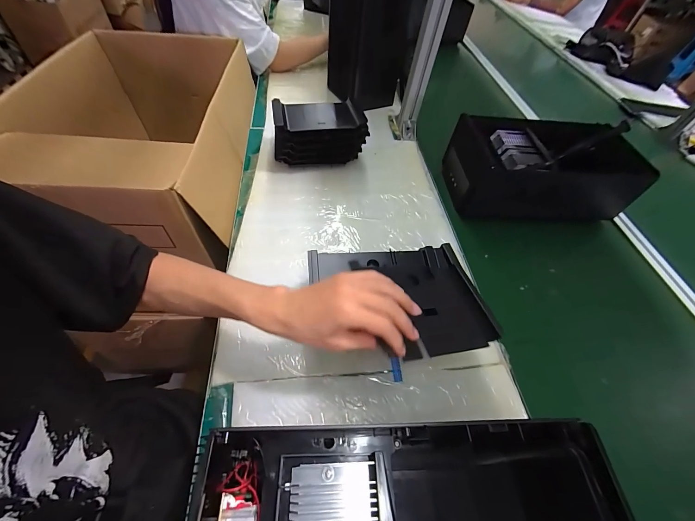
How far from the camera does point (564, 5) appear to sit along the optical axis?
176.6cm

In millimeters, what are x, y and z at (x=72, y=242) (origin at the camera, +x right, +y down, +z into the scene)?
(-251, -17, 276)

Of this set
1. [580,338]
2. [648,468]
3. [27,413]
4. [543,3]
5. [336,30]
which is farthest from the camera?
[543,3]

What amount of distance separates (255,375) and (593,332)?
552 mm

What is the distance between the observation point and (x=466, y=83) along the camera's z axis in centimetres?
151.1

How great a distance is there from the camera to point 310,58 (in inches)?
38.37

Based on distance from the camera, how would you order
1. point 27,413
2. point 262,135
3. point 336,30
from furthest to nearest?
1. point 336,30
2. point 262,135
3. point 27,413

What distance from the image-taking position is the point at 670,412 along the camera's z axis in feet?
1.411

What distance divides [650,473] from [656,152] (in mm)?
1064

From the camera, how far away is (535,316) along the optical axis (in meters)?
0.530

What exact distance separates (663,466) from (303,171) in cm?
75.6

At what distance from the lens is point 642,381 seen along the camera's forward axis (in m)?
0.456

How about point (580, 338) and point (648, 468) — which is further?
point (580, 338)

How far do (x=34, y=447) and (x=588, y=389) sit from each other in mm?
646

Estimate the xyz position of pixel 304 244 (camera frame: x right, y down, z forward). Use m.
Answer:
(-0.079, -0.030, 0.562)

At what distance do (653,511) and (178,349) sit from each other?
1.041m

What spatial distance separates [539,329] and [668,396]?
0.180m

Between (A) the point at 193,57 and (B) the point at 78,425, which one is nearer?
(B) the point at 78,425

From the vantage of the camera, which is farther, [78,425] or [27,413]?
[78,425]

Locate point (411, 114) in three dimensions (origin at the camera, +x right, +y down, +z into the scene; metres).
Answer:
(0.168, -0.382, 0.787)

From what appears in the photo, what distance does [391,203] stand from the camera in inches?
25.46

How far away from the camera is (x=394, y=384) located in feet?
1.393

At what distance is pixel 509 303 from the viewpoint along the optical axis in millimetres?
545
